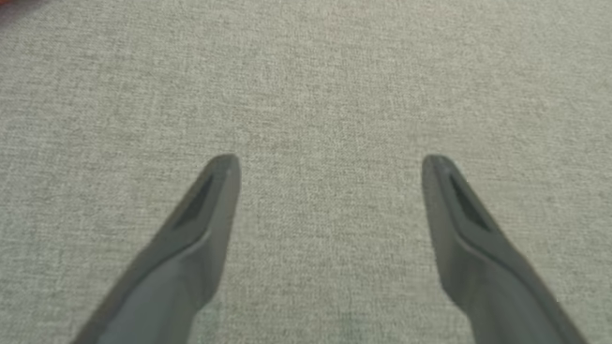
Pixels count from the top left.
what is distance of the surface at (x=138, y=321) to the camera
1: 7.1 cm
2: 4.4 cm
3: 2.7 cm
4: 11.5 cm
1

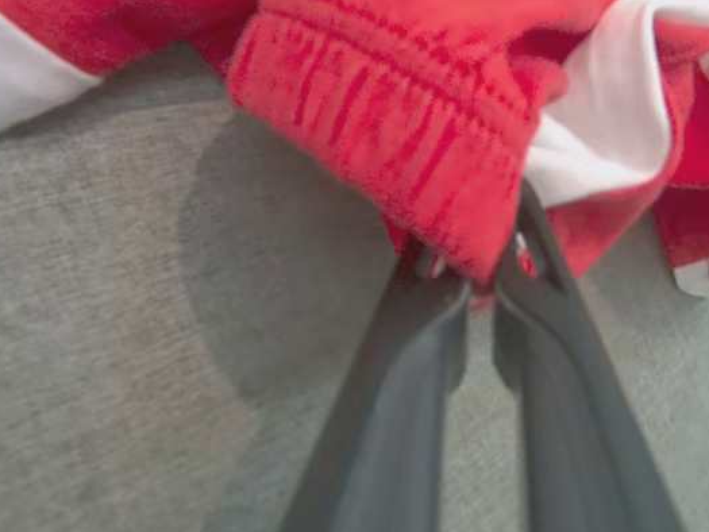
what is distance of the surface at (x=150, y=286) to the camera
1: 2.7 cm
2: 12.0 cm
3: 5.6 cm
2

